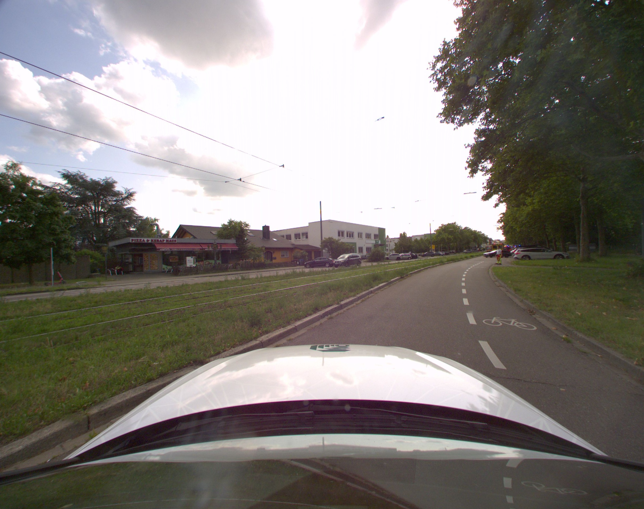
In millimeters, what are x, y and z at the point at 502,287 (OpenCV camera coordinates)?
(6858, 1344, 9416)

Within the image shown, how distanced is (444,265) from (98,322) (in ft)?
81.8

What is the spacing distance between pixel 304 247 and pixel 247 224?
13.8 meters

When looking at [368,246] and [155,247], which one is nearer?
[155,247]

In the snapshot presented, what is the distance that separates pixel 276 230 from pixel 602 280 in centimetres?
5993

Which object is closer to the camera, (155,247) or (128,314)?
(128,314)

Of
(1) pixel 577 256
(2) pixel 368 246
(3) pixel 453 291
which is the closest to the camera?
(3) pixel 453 291

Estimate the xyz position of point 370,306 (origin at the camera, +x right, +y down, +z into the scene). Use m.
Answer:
(1.24, 1.47, 6.75)

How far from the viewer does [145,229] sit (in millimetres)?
48666

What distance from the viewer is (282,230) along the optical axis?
206ft

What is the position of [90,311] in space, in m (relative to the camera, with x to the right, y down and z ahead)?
(-7.37, 1.80, 7.54)

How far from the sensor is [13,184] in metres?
20.0

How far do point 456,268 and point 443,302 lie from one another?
1414 centimetres

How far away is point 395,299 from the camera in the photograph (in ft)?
24.6

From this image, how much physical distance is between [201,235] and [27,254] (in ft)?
60.1

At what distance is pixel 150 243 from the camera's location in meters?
27.3

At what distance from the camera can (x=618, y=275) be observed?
9.07 meters

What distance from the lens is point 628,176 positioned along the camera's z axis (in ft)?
44.5

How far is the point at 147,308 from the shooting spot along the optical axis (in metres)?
7.27

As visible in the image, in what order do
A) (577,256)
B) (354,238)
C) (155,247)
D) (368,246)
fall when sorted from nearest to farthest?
(577,256), (155,247), (354,238), (368,246)

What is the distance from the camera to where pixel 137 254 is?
95.0ft

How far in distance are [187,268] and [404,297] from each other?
968 inches

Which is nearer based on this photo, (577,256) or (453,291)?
(453,291)
